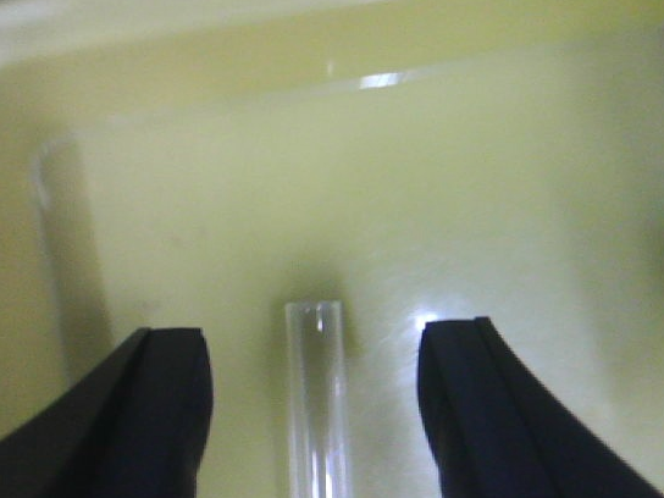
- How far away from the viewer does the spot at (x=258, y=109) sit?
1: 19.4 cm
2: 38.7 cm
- 1
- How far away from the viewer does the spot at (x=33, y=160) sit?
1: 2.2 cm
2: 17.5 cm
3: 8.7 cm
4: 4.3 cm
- 2
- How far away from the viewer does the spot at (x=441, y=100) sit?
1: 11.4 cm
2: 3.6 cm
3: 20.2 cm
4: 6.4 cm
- 3
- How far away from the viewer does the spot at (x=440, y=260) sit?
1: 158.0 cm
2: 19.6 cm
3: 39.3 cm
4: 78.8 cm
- 2
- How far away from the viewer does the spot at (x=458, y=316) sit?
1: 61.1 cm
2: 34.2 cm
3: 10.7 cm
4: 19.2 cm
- 4
